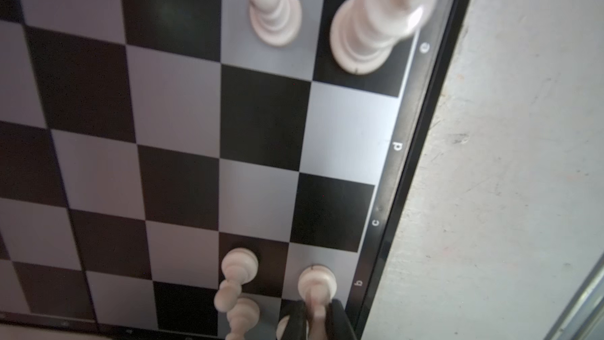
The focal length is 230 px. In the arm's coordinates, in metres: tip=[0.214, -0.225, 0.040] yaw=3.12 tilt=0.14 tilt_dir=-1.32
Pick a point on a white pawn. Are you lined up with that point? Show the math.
White pawn: pixel (276, 7)
Spot straight below the gripper: (312, 319)
Gap right in the picture ≈ -0.008 m
Gap up in the picture ≈ 0.100 m
Picture right, in the arm's axes = (cos(yaw), sin(yaw)) = (cos(3.12), sin(3.12)) = (-1.000, 0.022)
Picture up, in the arm's axes = (-sin(yaw), cos(yaw)) = (-0.022, -1.000)
Move = gap right · picture right + gap up · picture up = -0.008 · (-1.000, 0.022) + 0.100 · (-0.022, -1.000) = (0.006, -0.100) m
Goal = tip + move = (0.214, -0.225) + (0.006, -0.100) = (0.220, -0.325) m
Length of the move = √(0.006² + (-0.100)²) = 0.100 m
Lined up (within 0.02 m)? 0.100 ≥ 0.02, so no
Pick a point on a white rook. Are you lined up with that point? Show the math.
White rook: pixel (383, 15)
Spot straight below the gripper: (312, 319)
Gap right in the picture ≈ 0.014 m
Gap up in the picture ≈ 0.092 m
Picture right, in the arm's axes = (cos(yaw), sin(yaw)) = (cos(3.12), sin(3.12)) = (-1.000, 0.022)
Picture up, in the arm's axes = (-sin(yaw), cos(yaw)) = (-0.022, -1.000)
Move = gap right · picture right + gap up · picture up = 0.014 · (-1.000, 0.022) + 0.092 · (-0.022, -1.000) = (-0.016, -0.092) m
Goal = tip + move = (0.214, -0.225) + (-0.016, -0.092) = (0.198, -0.317) m
Length of the move = √((-0.016)² + (-0.092)²) = 0.093 m
Lined up (within 0.02 m)? 0.093 ≥ 0.02, so no
